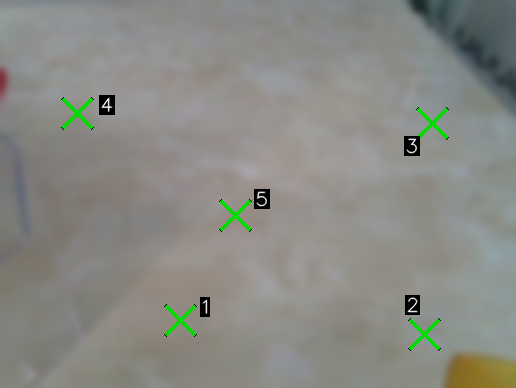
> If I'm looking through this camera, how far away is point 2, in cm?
Somewhere near 20.0 cm.
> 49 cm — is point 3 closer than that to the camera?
Yes
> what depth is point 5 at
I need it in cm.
That's 23.5 cm.
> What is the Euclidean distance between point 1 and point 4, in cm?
Close to 15.4 cm.
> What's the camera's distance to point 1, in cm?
Roughly 19.0 cm from the viewpoint.
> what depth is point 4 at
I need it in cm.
Maybe 27.8 cm.
